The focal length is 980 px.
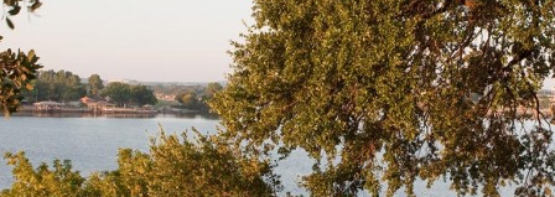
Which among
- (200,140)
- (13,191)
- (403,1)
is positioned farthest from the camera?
(13,191)

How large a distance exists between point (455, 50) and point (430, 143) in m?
1.58

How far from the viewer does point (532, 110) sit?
14666mm

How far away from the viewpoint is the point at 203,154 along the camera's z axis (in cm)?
1380

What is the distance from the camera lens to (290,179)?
42.8 metres

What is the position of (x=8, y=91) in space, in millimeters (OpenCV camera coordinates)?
(-1161, -33, 4327)

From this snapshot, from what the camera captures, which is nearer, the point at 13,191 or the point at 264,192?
the point at 264,192

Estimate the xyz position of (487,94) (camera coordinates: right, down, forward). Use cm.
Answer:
(288, -5, 1329)

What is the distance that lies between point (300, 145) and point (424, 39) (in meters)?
2.07

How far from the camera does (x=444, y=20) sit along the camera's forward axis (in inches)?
458

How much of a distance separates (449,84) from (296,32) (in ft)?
6.75

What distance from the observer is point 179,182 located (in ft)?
44.8

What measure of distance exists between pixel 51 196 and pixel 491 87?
1137cm

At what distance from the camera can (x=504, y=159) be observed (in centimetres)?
1429

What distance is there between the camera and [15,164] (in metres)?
23.8

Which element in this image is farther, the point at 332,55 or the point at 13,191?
the point at 13,191

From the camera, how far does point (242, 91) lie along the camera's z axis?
528 inches

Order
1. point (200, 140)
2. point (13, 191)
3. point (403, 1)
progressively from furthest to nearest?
point (13, 191), point (200, 140), point (403, 1)

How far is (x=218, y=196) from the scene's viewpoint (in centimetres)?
1349

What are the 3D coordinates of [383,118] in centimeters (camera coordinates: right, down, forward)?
(137, 26, 1259)

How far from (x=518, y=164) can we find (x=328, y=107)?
3.88m

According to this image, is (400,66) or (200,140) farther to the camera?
(200,140)

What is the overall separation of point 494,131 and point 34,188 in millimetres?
11388
